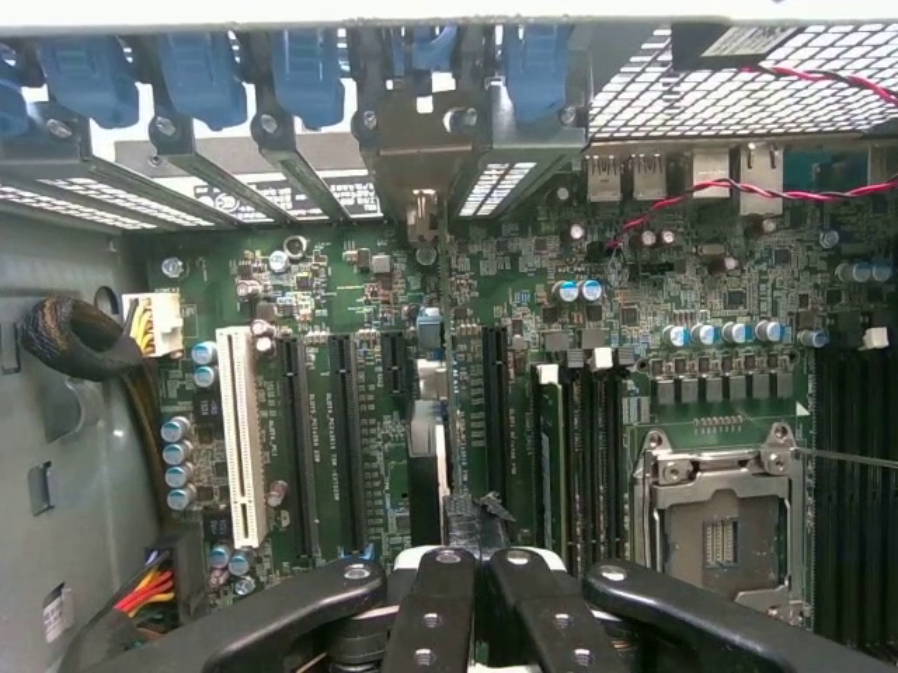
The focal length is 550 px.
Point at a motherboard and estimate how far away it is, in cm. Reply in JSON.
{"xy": [606, 384], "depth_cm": 22.6}
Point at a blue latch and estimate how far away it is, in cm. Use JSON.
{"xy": [89, 73], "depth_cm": 9.5}
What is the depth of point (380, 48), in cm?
10.7
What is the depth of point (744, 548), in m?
0.24
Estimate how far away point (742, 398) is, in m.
0.23
